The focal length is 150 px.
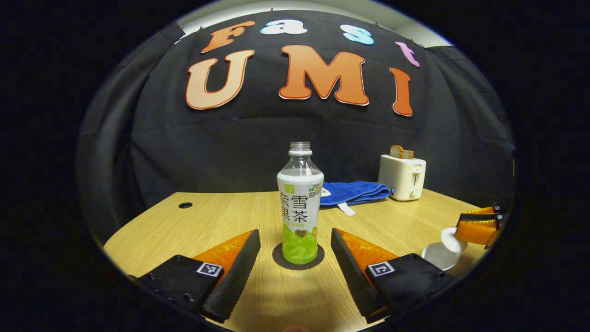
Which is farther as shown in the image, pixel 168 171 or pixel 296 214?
pixel 168 171

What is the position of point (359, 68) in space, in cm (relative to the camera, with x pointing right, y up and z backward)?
(26.5, 46.3, -42.4)

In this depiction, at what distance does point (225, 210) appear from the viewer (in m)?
0.37

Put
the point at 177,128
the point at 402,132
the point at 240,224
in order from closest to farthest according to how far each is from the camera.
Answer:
the point at 240,224
the point at 177,128
the point at 402,132

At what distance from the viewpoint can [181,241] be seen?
0.20 meters

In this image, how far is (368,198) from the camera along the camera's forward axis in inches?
15.84

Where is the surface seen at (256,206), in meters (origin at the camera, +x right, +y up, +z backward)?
(-0.109, -0.124, -0.402)

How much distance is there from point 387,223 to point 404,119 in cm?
53.6

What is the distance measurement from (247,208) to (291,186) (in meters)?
0.29

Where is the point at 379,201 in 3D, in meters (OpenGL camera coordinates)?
(0.270, -0.119, -0.407)

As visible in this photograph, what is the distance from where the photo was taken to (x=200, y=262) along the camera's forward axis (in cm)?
6.5

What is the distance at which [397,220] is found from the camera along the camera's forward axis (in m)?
0.28

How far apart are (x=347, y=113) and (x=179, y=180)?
0.72 meters

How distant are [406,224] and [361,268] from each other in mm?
297

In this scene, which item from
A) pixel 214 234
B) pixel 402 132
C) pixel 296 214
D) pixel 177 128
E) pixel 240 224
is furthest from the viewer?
pixel 402 132

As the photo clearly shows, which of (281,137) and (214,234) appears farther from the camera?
(281,137)

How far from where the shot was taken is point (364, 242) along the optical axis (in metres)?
0.11

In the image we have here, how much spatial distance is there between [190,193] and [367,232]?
609mm

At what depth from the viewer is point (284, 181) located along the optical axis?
15.3cm

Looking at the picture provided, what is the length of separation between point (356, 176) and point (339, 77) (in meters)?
0.45

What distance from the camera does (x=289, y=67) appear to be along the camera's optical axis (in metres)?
0.41

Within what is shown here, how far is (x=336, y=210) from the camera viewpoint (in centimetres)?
37.0

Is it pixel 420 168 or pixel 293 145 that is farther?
pixel 420 168
